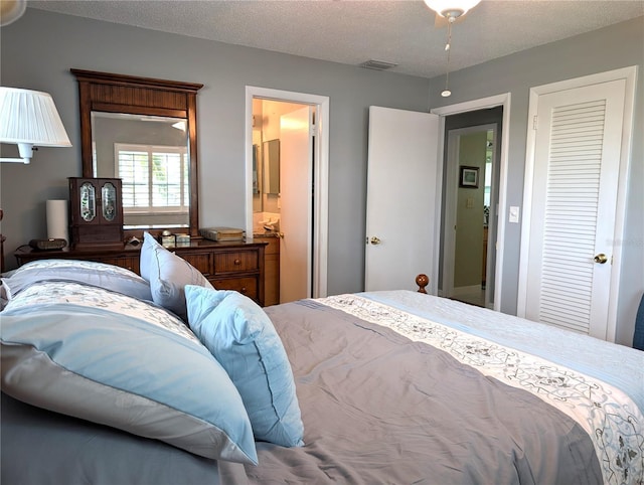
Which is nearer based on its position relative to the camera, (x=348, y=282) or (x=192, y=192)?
(x=192, y=192)

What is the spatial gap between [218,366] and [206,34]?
3104mm

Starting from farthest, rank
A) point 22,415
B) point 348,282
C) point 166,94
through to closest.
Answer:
point 348,282
point 166,94
point 22,415

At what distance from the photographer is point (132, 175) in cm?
341

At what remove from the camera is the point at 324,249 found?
4.23 m

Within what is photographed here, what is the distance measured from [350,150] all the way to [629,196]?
2211 millimetres

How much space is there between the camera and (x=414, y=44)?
142 inches

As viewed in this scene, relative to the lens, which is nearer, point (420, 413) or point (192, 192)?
point (420, 413)

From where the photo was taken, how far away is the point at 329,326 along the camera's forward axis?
2023 mm

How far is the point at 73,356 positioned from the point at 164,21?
302 cm

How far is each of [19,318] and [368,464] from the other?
30.1 inches

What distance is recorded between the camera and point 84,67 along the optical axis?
10.4ft

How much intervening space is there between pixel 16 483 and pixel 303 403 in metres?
0.73

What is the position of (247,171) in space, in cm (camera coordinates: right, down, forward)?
(-61, -58, 378)

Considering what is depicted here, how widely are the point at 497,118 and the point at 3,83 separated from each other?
456 centimetres

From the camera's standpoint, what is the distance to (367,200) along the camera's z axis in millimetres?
4242

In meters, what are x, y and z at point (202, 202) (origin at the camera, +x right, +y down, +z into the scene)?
(-0.94, -0.31, 3.65)

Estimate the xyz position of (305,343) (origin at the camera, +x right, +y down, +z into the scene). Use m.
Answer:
(-0.06, 0.40, 1.82)

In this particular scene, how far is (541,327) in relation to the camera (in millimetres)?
2066

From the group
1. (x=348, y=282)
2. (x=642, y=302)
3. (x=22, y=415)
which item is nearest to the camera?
(x=22, y=415)

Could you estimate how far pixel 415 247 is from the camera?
4527mm

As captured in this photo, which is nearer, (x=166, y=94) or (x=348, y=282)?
(x=166, y=94)

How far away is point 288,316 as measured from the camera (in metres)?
2.18
